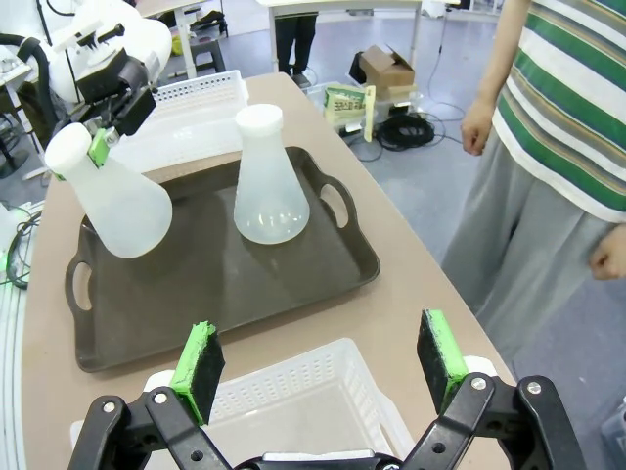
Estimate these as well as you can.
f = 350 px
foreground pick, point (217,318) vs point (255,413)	point (255,413)
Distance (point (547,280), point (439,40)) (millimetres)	3863
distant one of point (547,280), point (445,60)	point (445,60)
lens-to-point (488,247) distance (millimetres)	725
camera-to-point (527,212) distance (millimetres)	574
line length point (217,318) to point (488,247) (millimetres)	605
